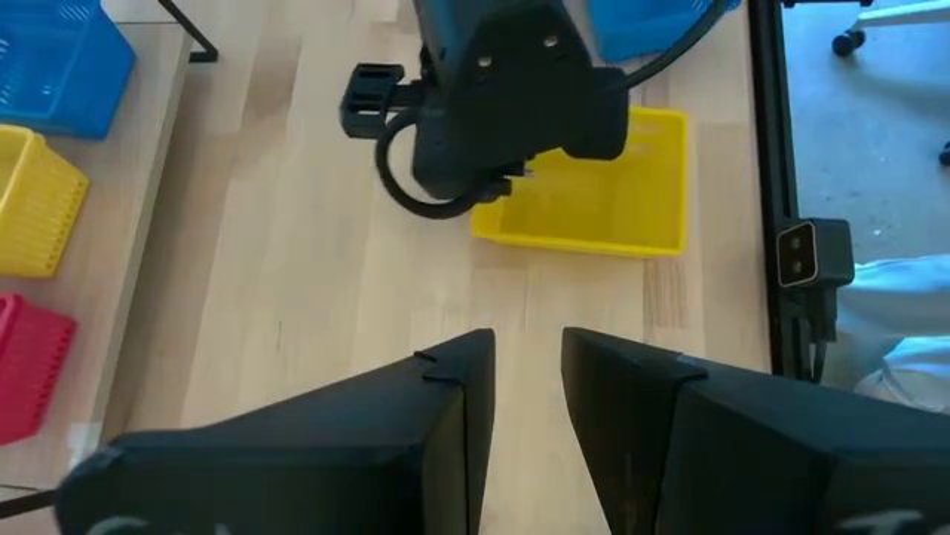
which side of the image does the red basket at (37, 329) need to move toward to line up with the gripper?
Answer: right
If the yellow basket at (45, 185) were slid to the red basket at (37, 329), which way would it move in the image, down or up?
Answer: down
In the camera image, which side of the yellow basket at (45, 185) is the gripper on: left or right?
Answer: right
